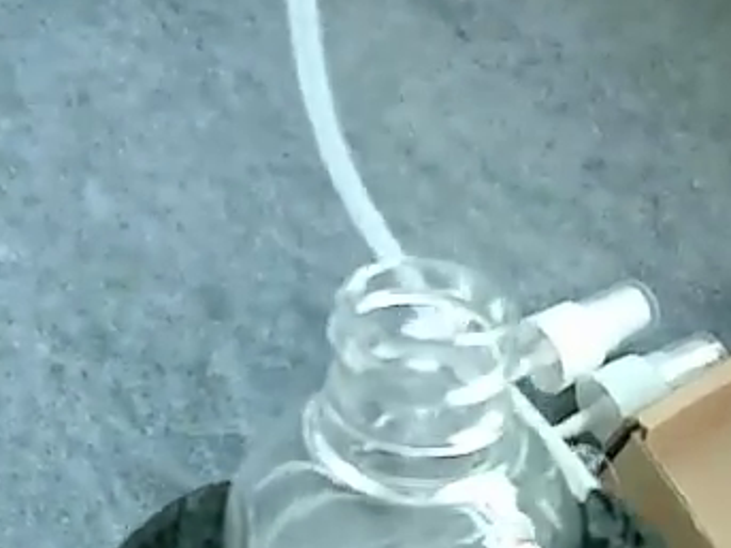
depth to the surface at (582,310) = 0.271 metres
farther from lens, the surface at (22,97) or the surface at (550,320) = the surface at (22,97)
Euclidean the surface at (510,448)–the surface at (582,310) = 0.163 metres
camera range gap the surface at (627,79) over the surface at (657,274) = 0.050 metres
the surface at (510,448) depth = 0.114 metres
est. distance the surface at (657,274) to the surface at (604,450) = 0.087 metres
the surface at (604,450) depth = 0.237 metres
